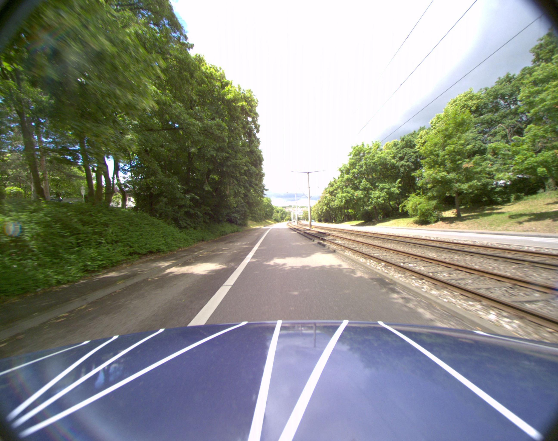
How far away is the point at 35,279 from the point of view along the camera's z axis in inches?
191

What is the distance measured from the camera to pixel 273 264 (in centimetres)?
762

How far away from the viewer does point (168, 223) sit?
12.4 m

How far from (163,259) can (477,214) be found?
31468 millimetres

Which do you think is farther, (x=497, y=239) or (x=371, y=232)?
(x=371, y=232)

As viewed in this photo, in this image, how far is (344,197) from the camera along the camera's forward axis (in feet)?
113

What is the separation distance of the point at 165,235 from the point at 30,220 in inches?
195

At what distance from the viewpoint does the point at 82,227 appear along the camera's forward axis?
272 inches

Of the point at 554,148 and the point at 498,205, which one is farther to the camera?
the point at 498,205

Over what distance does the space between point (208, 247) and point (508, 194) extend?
3427cm

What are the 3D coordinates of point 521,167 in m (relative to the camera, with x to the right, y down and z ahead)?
(15.97, -3.64, 12.98)

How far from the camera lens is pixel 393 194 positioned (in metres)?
31.2

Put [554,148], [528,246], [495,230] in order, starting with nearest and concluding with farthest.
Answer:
[528,246]
[554,148]
[495,230]

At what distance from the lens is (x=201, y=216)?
13975 mm

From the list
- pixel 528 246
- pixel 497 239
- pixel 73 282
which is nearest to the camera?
pixel 73 282

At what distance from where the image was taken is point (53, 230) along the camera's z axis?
19.7 feet

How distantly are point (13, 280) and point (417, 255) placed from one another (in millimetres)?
12560

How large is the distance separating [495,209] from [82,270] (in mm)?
35996

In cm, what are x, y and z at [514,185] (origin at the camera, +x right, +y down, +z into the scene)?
(2991, -478, 2501)

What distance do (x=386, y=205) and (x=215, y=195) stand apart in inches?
1845

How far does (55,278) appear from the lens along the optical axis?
500 centimetres

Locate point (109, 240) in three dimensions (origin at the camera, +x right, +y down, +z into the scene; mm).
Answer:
(-6184, 635, 7092)

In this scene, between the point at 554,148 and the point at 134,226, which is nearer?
the point at 134,226
